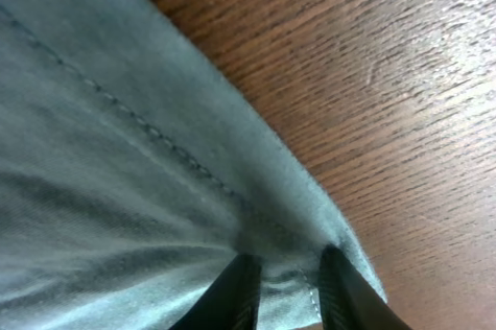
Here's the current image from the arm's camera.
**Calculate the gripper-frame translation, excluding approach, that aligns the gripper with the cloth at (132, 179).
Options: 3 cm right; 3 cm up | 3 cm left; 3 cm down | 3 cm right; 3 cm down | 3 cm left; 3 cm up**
3 cm left; 3 cm up

